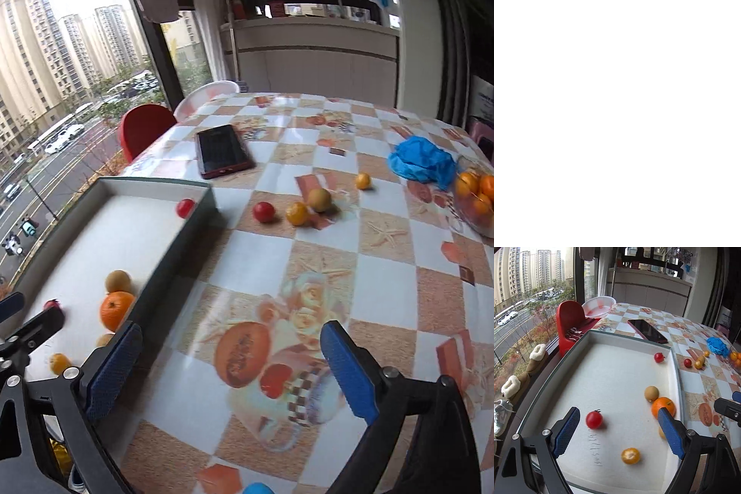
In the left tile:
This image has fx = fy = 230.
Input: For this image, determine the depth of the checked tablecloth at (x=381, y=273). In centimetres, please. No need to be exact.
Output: 18 cm
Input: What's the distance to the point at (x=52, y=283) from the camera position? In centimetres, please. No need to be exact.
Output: 22 cm
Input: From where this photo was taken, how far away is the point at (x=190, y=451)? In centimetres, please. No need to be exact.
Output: 11 cm
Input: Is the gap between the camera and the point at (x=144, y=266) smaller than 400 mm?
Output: Yes
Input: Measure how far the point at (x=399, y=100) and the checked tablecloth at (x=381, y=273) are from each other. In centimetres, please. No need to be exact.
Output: 151 cm
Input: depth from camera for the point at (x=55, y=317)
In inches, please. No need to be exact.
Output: 5 in
